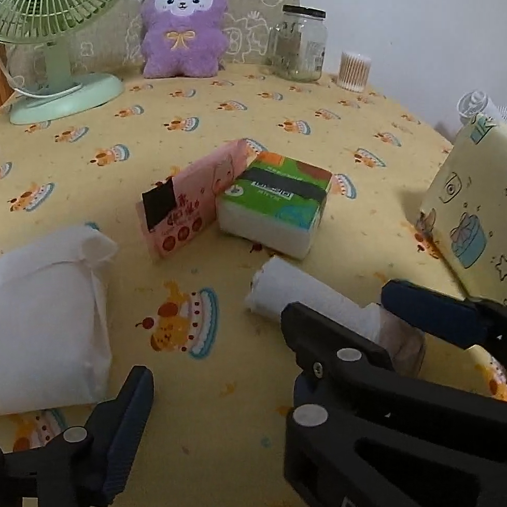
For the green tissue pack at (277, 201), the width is 5.2cm.
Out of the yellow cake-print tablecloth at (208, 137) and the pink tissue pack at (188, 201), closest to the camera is the pink tissue pack.
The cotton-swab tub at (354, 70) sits 42.6cm from the camera.
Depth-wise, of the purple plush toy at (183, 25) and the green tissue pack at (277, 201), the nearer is the green tissue pack.
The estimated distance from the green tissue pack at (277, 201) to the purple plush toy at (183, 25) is 40.8cm.
